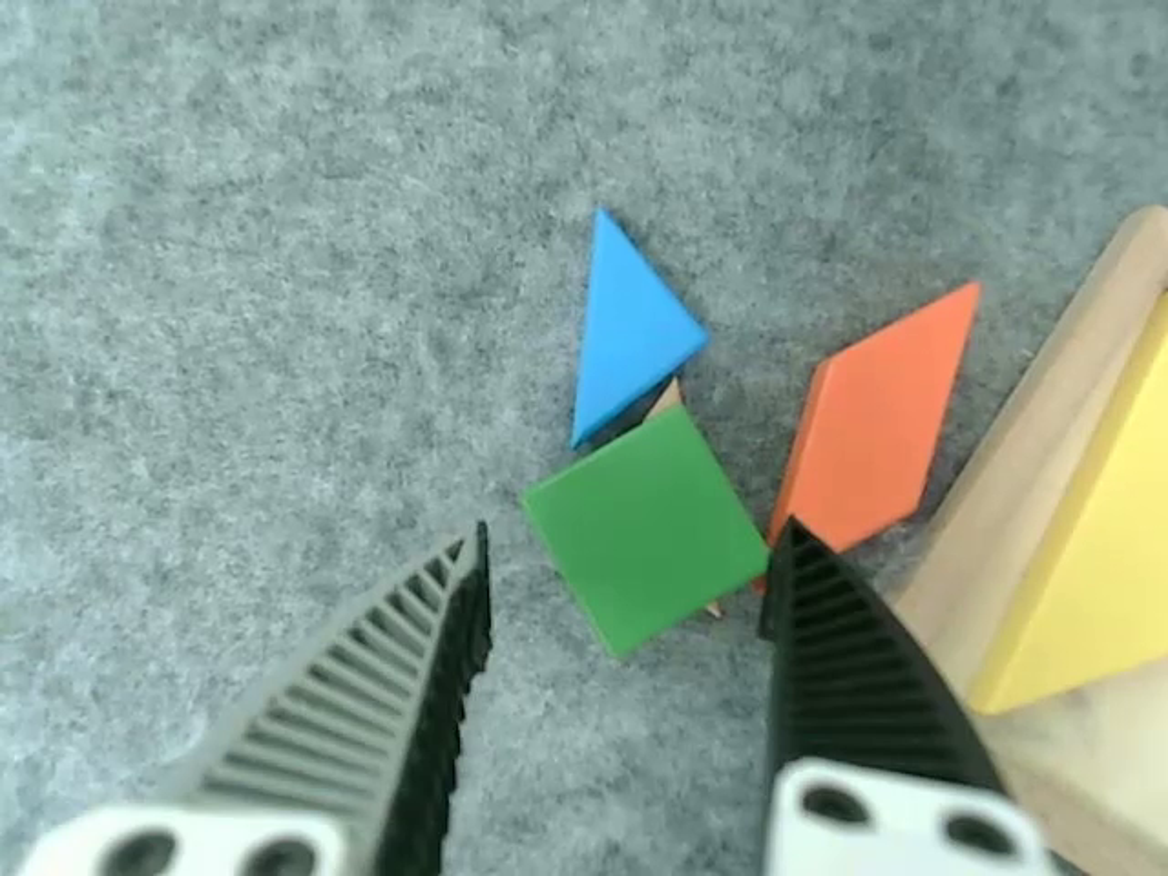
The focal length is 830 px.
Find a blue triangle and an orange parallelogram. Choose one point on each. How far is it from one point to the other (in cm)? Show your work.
Blue triangle: at (626, 329), depth ≈ 14.6 cm
Orange parallelogram: at (880, 415), depth ≈ 14.8 cm
Gap across the image ≈ 4.8 cm
Depth gap = 14.8 - 14.6 = 0.2 cm
Total distance = √(gap across the image² + depth gap²) = √(4.8² + 0.2²) = 4.8 cm
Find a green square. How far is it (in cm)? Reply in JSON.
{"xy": [646, 528], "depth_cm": 13.9}
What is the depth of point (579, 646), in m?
0.15
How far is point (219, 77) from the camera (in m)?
0.15
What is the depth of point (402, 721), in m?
0.09
